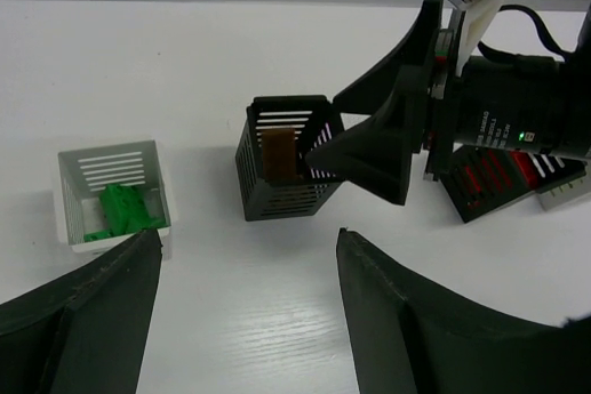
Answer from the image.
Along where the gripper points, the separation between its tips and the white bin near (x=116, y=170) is 0.18 m.
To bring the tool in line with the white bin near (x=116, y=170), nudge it left.
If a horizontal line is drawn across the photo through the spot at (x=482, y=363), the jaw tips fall above it.
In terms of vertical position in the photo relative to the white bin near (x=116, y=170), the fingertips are further down.
